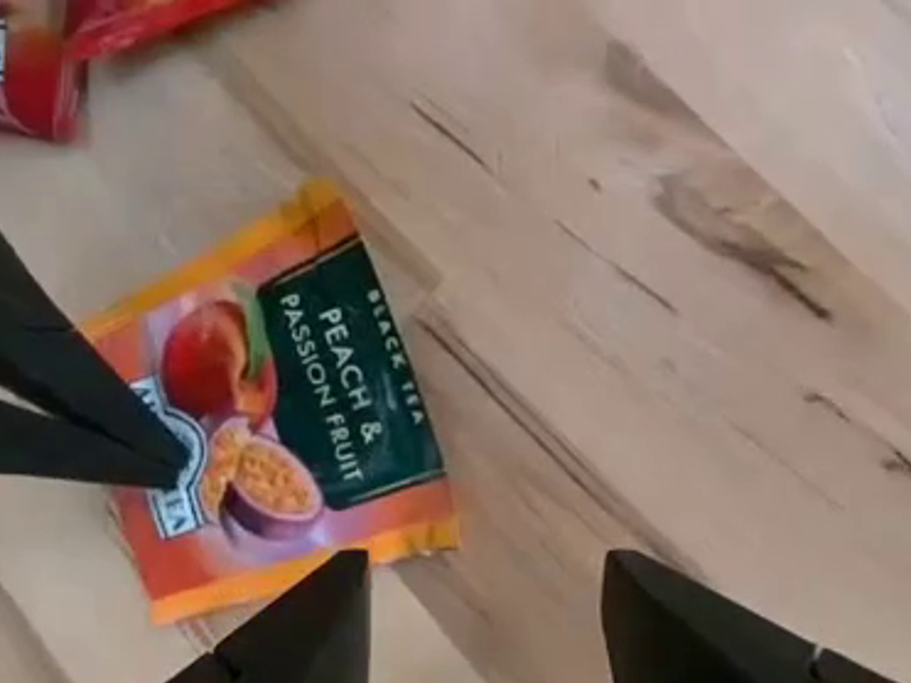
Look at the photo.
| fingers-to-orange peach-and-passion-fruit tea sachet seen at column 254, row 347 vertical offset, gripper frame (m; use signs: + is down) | -0.020 |
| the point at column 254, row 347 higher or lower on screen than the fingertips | higher |
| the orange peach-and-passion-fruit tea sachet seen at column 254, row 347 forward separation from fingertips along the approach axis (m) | 0.048 |
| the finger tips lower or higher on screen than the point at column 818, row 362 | lower |
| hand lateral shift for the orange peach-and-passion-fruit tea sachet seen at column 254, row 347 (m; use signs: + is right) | -0.042 |
